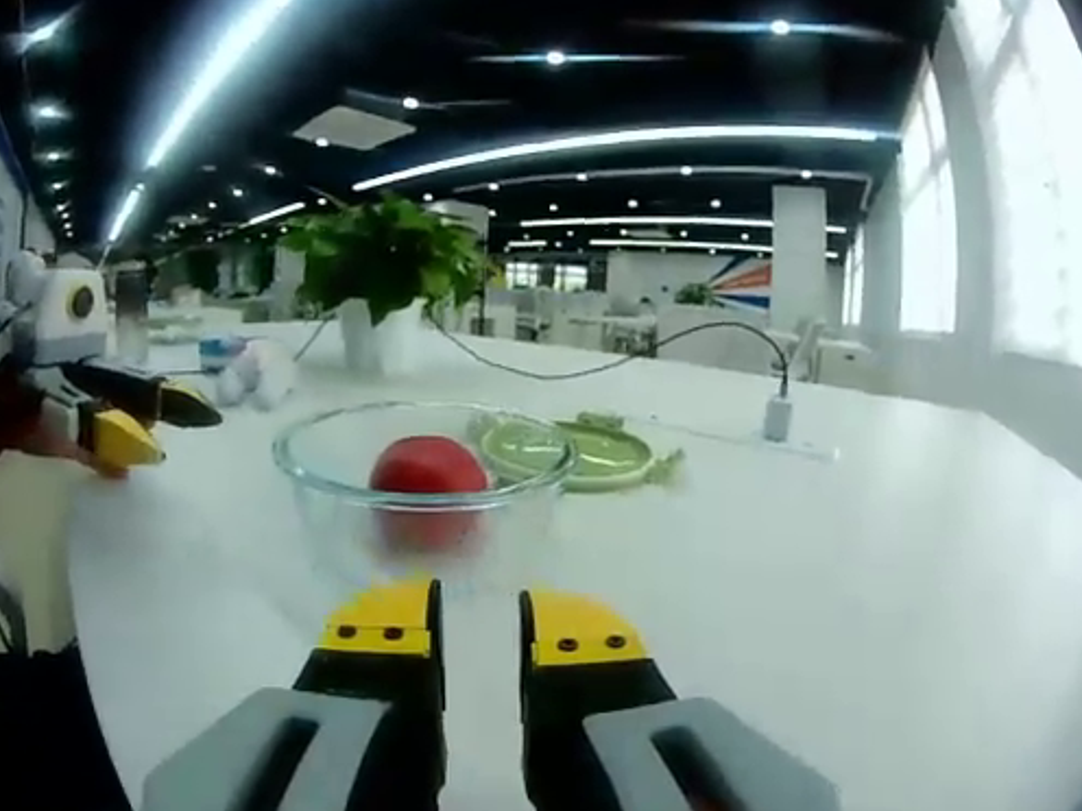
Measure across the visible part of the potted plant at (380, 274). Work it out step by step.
True size: about 26.4 cm
Edges: (325, 311), (457, 225)
Size in the image = sqrt((457 - 325)^2 + (311 - 225)^2) = 158 px
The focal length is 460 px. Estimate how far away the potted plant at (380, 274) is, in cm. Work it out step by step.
Depth = focal length * true size / size in the image = 460 * 26.4 / 158 = 76.9 cm
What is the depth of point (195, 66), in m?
2.541
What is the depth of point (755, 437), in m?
0.499
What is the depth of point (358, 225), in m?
0.676
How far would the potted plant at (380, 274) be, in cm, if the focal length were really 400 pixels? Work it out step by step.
Depth = focal length * true size / size in the image = 400 * 26.4 / 158 = 66.8 cm
